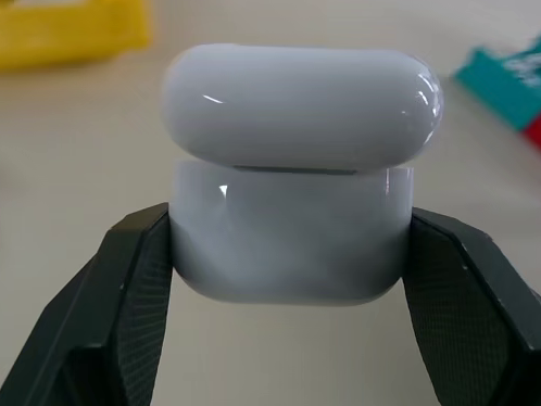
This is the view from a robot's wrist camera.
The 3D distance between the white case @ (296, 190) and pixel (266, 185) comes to 0.006 metres.
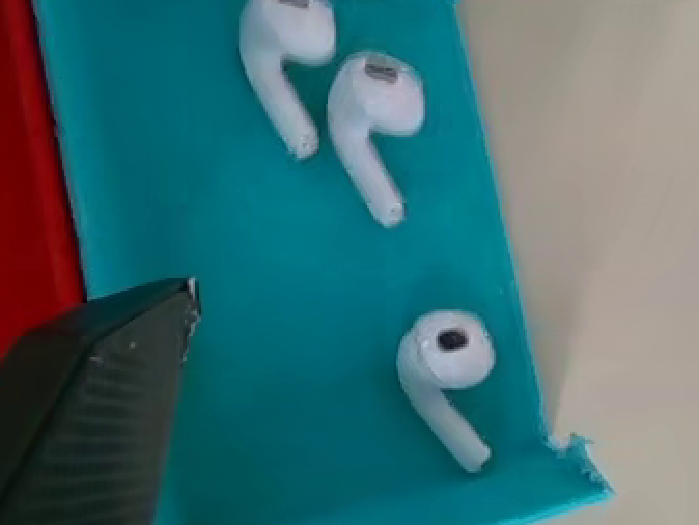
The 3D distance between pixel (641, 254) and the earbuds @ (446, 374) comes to 0.061 metres.
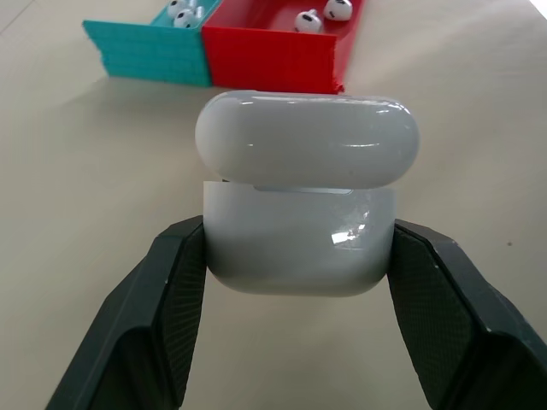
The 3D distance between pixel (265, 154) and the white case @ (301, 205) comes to 0.016 metres.
